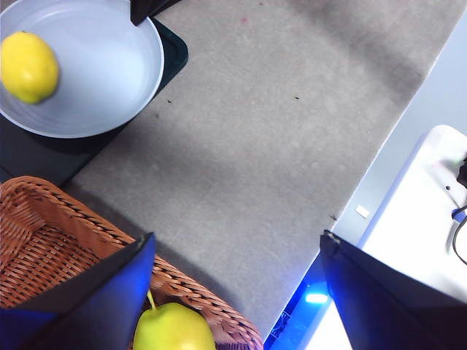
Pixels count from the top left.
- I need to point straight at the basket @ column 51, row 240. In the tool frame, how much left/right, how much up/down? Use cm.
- left 20.2 centimetres, down 11.9 centimetres
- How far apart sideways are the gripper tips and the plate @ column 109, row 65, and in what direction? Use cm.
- left 16.3 centimetres
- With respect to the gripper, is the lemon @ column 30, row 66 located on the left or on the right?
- left
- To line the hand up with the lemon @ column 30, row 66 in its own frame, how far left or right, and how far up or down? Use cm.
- left 22.0 centimetres, up 5.7 centimetres
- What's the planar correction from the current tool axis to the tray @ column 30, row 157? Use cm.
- left 23.7 centimetres, down 4.1 centimetres
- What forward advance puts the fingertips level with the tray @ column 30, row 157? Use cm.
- 24.7 centimetres
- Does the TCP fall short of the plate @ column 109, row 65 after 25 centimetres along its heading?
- yes
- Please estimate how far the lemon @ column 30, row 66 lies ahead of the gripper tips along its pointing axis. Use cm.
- 25.4 centimetres
